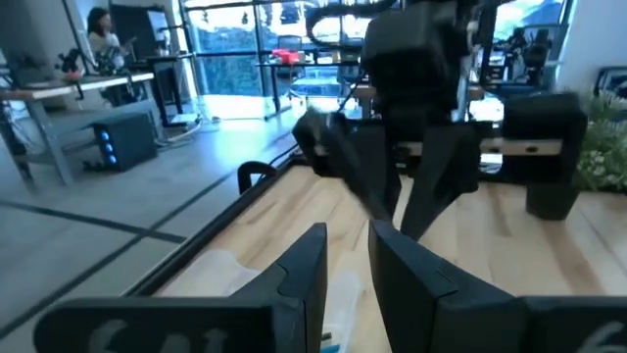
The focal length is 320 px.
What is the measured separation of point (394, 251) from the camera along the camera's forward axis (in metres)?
0.079

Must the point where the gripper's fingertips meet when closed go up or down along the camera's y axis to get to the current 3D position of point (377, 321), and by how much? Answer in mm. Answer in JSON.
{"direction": "down", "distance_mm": 154}

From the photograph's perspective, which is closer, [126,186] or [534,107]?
[534,107]

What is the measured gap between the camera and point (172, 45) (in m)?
4.405

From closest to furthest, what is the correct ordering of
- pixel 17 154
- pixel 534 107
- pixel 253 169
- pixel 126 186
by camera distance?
pixel 534 107 → pixel 253 169 → pixel 126 186 → pixel 17 154

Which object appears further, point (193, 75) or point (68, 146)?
point (193, 75)

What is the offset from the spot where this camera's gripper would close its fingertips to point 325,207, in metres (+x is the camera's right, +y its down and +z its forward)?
(0.009, 0.037, 0.540)

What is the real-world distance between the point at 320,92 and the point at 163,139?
236.4 centimetres

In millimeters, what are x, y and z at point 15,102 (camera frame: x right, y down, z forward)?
(-2946, -756, 3072)

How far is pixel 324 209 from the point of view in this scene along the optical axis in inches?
25.41

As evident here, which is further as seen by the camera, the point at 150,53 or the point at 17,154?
the point at 150,53

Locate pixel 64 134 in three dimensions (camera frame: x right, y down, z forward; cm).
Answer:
(-240.8, -43.0, 299.4)

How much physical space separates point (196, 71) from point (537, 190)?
17.880ft

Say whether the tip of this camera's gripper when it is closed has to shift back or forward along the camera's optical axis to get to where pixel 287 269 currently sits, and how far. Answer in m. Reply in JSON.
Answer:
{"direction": "back", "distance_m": 0.040}

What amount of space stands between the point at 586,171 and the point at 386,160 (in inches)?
17.23

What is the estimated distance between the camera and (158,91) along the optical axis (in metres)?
4.027

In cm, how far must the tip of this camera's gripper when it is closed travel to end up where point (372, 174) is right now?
10.3

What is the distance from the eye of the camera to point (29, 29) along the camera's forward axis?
143.05 inches

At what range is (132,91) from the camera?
3.538 m

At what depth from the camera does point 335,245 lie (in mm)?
532

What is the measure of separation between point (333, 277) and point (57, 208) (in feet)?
9.825

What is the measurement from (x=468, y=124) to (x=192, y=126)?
4539 millimetres

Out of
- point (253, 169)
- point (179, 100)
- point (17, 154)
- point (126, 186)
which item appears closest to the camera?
point (253, 169)

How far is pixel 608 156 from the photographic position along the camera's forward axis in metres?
0.467

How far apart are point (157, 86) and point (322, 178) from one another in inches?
156.51

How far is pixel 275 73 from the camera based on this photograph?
16.250 feet

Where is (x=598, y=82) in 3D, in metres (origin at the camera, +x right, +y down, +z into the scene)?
(3.086, -1.063, 3.443)
